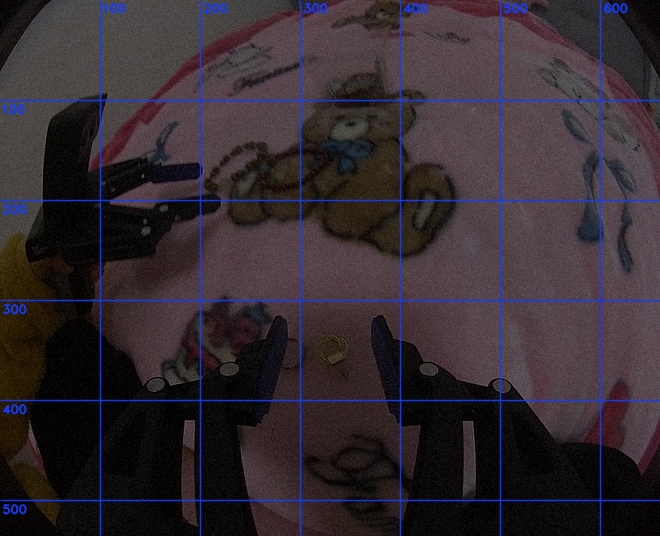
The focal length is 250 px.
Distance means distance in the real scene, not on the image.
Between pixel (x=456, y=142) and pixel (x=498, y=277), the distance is 12.4 centimeters.
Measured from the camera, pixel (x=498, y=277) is 13.1 centimeters away.
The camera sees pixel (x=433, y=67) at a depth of 24.9 centimeters.
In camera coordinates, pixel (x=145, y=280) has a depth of 21.1 centimeters.
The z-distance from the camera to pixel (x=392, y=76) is 25.9 centimeters.
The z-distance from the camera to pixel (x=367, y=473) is 10.5 centimeters.
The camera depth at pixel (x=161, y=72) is 54.3 centimeters.
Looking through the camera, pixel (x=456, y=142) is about 18.2 centimeters away.
